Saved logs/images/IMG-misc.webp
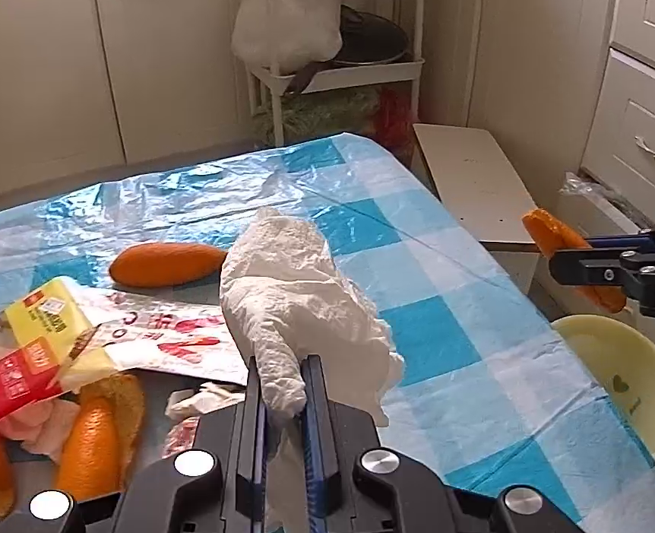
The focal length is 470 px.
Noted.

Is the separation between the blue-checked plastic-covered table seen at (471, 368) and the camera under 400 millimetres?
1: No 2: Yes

2

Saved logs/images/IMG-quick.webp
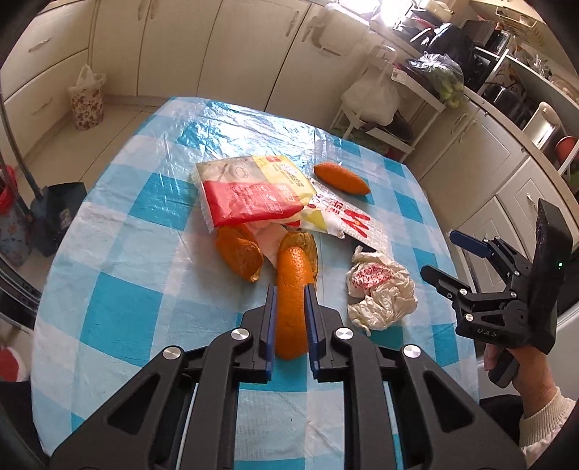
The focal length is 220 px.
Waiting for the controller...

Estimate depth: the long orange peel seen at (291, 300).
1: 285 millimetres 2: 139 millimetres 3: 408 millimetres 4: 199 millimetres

2

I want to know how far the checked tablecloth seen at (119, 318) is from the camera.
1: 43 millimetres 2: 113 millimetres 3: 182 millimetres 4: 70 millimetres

2

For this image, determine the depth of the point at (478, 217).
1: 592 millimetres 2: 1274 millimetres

1

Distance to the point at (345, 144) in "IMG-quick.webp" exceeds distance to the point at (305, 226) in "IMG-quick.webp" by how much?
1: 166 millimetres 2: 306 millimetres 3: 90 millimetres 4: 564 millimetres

1

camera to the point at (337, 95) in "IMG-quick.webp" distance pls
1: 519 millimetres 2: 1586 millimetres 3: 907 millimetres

3

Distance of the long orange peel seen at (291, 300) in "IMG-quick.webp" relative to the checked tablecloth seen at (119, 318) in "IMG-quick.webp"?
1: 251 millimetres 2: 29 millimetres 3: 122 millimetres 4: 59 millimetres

3

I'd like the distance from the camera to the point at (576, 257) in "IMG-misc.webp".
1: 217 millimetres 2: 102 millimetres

1

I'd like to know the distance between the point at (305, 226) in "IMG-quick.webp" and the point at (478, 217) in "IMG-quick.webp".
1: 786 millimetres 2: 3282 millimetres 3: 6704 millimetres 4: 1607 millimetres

1

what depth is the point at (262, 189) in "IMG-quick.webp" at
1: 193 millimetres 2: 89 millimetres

1

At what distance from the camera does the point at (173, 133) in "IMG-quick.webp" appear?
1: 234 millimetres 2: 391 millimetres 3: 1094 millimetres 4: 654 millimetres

1

